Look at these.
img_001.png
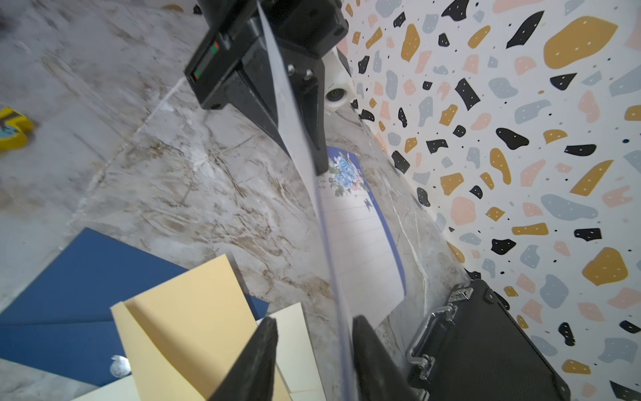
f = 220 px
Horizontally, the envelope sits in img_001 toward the left.
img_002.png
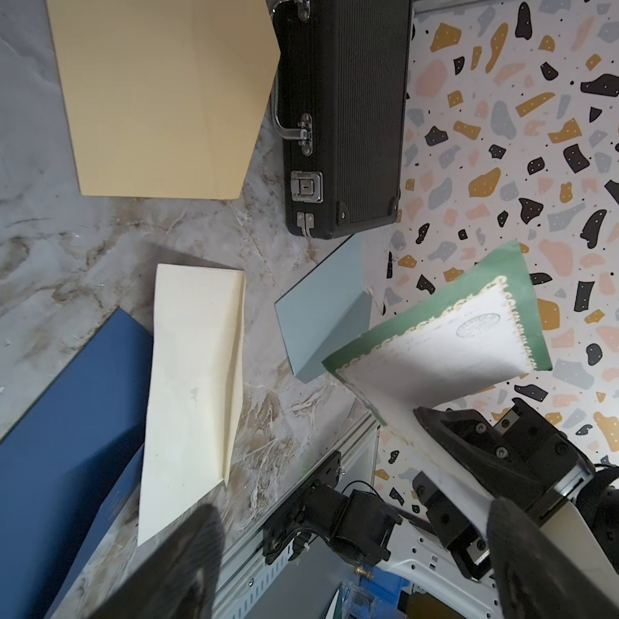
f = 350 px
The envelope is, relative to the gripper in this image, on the left.
